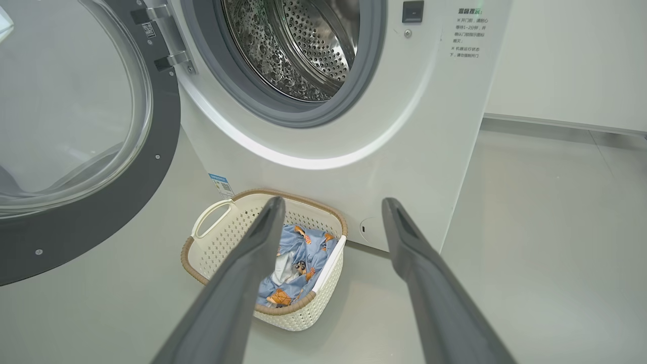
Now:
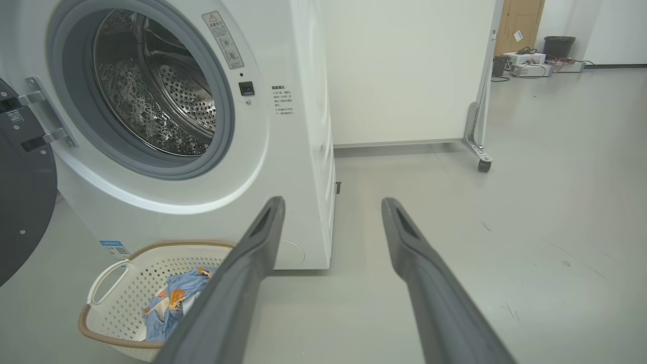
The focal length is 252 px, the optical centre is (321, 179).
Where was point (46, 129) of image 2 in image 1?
[170, 50]
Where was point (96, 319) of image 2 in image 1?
[197, 252]
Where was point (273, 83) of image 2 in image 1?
[461, 6]
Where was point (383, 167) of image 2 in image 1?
[517, 150]
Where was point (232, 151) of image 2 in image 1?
[364, 102]
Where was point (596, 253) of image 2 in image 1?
out of view
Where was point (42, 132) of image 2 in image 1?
[167, 53]
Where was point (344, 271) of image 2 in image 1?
[454, 271]
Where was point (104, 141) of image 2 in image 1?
[224, 71]
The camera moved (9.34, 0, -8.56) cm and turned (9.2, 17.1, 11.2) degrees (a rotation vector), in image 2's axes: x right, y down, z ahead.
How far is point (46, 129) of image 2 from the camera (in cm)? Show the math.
Same point in image 1: (170, 50)
Lens distortion: too large to triangulate
Depth by eye ≈ 41.4 cm
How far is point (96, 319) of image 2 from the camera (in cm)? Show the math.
Same point in image 1: (197, 252)
Lens distortion: too large to triangulate
Depth by eye ≈ 43.1 cm
